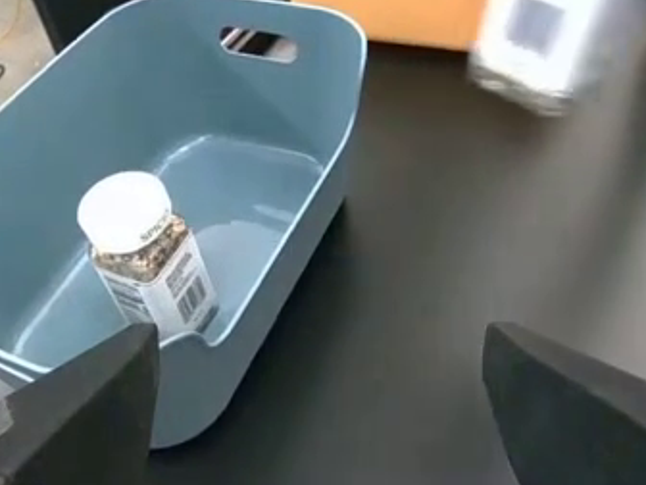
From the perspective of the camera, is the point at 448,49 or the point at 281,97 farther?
the point at 448,49

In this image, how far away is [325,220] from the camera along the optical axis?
1.316 feet

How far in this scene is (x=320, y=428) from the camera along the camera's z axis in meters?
0.337

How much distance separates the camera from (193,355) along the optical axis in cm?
26.1

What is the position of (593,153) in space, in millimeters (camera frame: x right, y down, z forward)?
(189, -63, 455)

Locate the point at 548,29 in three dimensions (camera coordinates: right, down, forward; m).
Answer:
(0.083, -0.079, 0.238)

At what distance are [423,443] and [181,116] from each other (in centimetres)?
29.7

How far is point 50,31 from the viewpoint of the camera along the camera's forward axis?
164.5cm

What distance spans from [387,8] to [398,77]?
5.8 cm

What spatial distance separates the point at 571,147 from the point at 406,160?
0.117 meters

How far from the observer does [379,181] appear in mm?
454

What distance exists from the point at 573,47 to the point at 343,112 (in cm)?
19.2

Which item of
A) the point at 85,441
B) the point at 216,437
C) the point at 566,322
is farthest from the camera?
the point at 566,322

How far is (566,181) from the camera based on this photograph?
439mm

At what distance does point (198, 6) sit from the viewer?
1.373ft

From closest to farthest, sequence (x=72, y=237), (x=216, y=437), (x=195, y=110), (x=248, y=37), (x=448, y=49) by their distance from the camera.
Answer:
(x=216, y=437), (x=72, y=237), (x=195, y=110), (x=448, y=49), (x=248, y=37)

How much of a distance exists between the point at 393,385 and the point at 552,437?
26.7cm

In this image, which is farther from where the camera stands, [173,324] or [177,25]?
[177,25]

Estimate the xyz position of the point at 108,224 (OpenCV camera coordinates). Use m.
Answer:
(-0.105, -0.009, 0.296)

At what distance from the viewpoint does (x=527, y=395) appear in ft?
0.309

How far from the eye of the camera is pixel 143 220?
0.299m

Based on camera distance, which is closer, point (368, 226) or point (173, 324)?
point (173, 324)

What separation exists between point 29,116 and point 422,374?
27.9 cm
